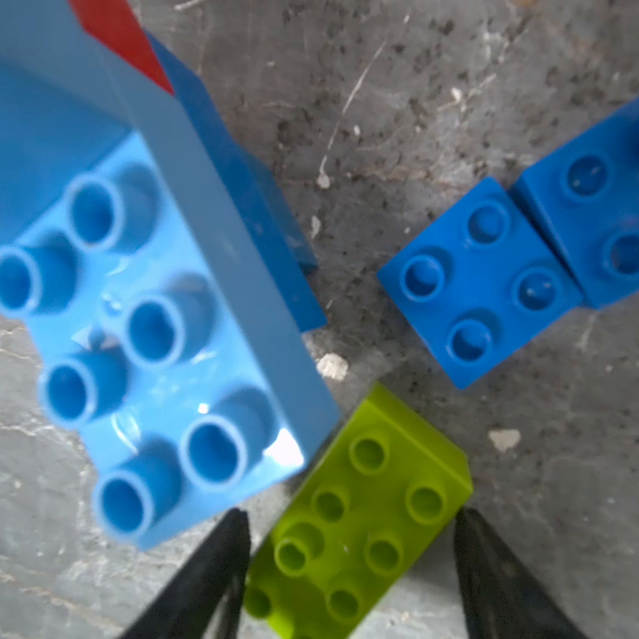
Suppose a hand passes sideways just in front of the lens, blocking the lime green brick at <388, 486> earlier than the long blue lego brick at <633, 201>. From which side, left or right, did it enter? -> left
With a horizontal ruler's zero at the left edge of the photo, which has the smaller reading, the lime green brick at <388, 486> or the long blue lego brick at <633, 201>? -> the lime green brick
